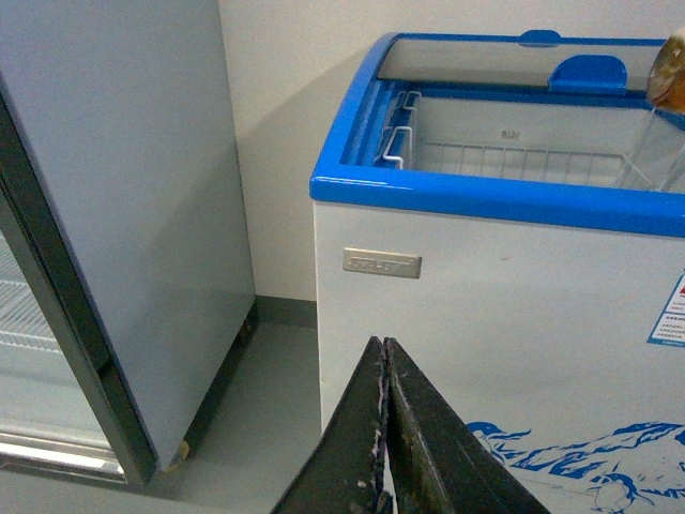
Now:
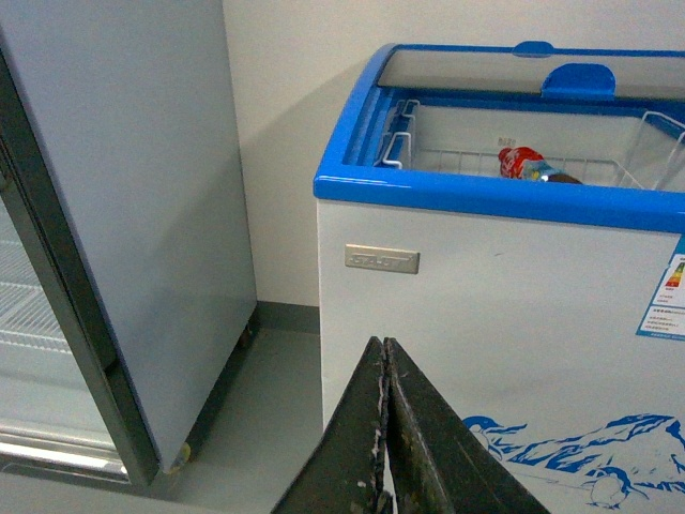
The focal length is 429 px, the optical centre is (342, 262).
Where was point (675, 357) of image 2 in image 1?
out of view
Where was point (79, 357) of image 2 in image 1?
[71, 358]
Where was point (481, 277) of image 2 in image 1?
[484, 282]
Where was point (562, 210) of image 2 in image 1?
[572, 213]
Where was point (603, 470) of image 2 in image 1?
[608, 477]
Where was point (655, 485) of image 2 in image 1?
[662, 492]
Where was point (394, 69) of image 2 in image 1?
[394, 60]
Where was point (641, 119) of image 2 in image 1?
[651, 112]
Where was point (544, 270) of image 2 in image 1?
[551, 275]
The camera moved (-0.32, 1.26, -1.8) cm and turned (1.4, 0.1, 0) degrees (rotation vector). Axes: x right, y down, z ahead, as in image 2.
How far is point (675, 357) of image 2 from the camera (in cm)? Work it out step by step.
Match in image 1: out of view, so can't triangulate
Estimated depth ≈ 39.3 cm
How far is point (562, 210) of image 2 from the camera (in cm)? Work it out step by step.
Match in image 1: (572, 213)
Lens distortion: small
Corrected for the turn = (572, 213) rotated by (-1.4, -0.1, 0) degrees = (570, 224)
Disparity in y = 224 - 210 = 14 px
Pixels from centre = 224 - 262 = -38 px
Depth = (focal length * move down - pixels from centre * move ahead) / disparity = (429 * 1.26 - (-38) * (-1.8)) / 14 = (540.54 - 68.4) / 14 = 472.14 / 14 = 33.7 cm
